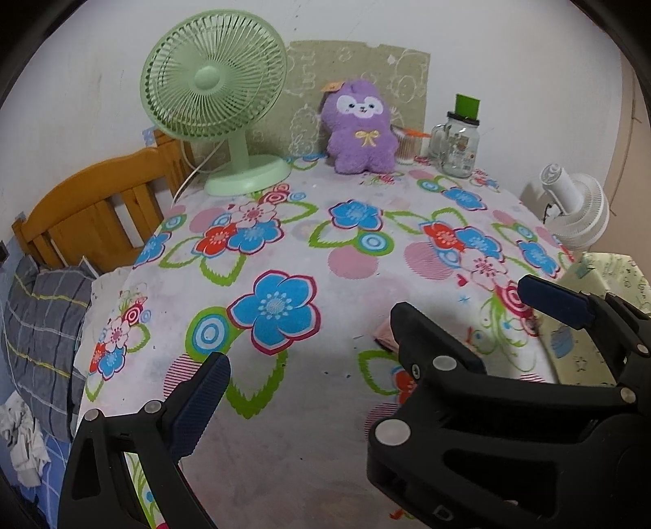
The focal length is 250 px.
What is the direct line distance between the point at x=439, y=368 and the point at x=170, y=348 in cm? Roughly is fine. Use a full sentence. -> Between the point at x=439, y=368 and the point at x=170, y=348, the distance is 22 cm.
What's the distance from my viewpoint to the point at x=368, y=383 in cm? Roughly is fine. Use a full sentence. -> Along the camera's viewing axis, the point at x=368, y=383 is 17 cm out.
Tell which is farther away: the point at x=184, y=226 or the point at x=170, y=348. Use a full sentence. -> Between the point at x=184, y=226 and the point at x=170, y=348, the one lying at greater depth is the point at x=184, y=226.
nearer the camera? the point at x=439, y=368 or the point at x=233, y=145
Use a full sentence. -> Depth-wise, of the point at x=439, y=368 and the point at x=233, y=145, the nearer is the point at x=439, y=368.
